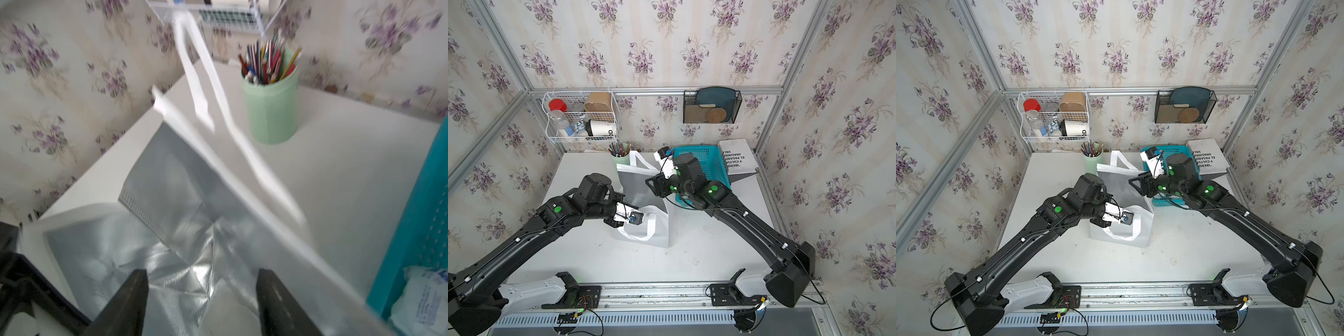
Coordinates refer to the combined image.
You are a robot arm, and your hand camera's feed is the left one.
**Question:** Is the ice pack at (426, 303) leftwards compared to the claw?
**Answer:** No

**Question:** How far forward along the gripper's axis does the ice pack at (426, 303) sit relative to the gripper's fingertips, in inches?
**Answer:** About 3.5in.

